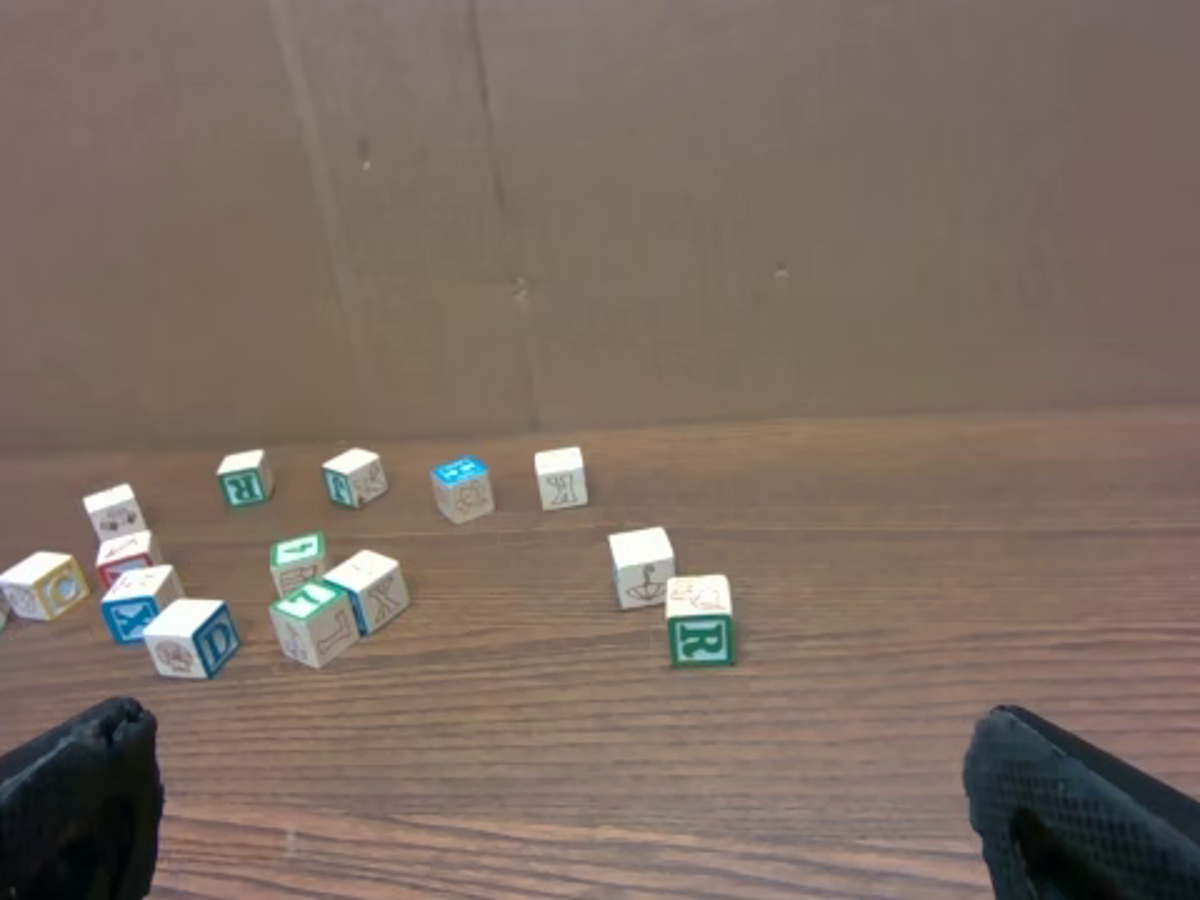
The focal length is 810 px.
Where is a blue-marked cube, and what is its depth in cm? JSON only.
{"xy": [148, 588], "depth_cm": 45.3}
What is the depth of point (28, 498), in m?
0.671
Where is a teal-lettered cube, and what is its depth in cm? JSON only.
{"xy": [698, 596], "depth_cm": 37.8}
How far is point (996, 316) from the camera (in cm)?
56.7
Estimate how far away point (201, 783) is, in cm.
35.2
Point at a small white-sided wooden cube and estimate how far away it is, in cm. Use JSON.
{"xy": [643, 551], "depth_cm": 41.9}
